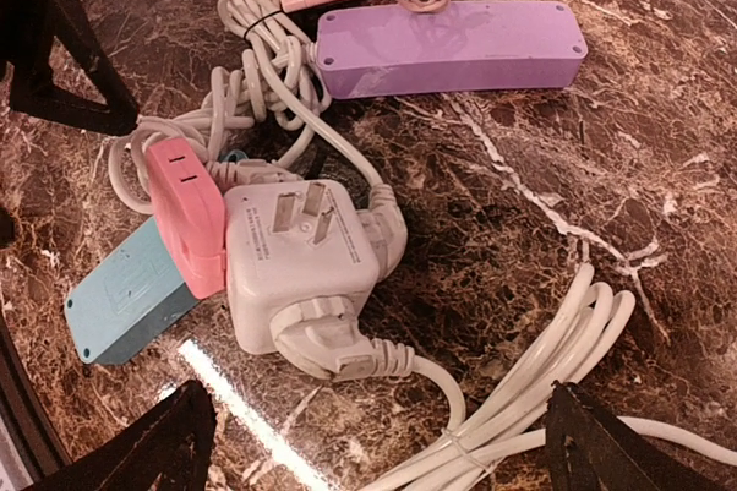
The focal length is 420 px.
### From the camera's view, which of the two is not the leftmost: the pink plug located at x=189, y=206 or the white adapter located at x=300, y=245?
the white adapter

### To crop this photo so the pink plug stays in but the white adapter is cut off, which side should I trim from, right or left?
right

